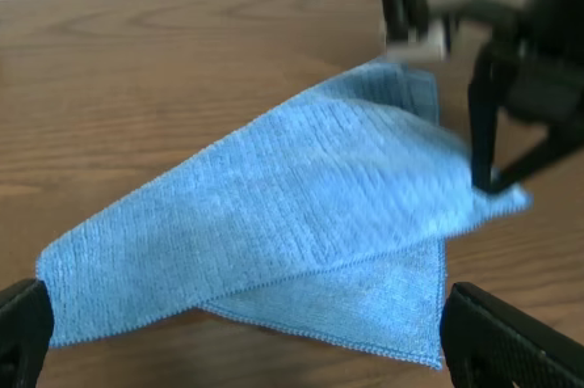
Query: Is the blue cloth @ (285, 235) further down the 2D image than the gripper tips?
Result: no
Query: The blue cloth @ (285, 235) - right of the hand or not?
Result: yes
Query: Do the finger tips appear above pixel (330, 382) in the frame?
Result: yes
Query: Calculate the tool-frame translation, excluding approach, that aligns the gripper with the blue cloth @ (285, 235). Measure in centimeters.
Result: 2.7 right and 9.1 down
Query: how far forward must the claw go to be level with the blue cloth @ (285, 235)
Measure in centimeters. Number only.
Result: 14.6
